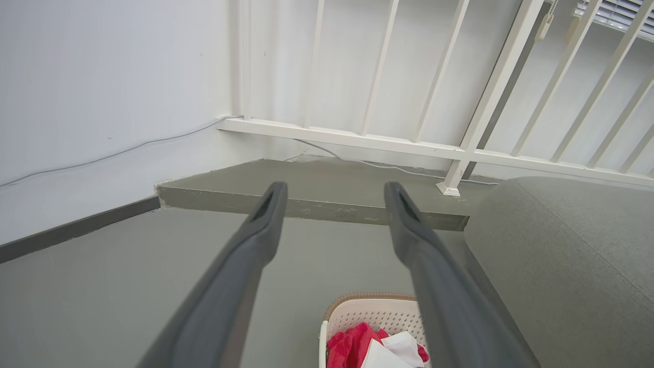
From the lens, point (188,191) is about 75.7 cm away.
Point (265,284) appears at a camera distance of 60.9 cm.
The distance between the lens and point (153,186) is 73.0 cm.
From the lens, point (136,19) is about 52.5 cm away.
